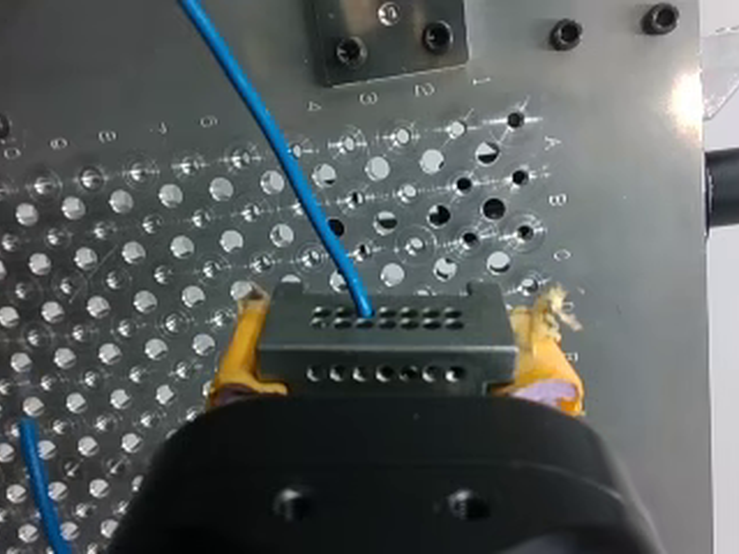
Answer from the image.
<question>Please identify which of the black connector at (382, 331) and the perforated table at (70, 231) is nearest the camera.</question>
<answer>black connector</answer>
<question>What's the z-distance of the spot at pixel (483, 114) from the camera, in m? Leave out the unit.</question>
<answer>0.245</answer>
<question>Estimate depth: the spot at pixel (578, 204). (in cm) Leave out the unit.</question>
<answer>24.8</answer>
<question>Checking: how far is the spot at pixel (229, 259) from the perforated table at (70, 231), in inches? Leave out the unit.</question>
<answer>2.5</answer>
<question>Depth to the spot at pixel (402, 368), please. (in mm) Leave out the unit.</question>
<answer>116</answer>
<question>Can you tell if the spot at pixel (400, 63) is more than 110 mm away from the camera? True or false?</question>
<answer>True.</answer>
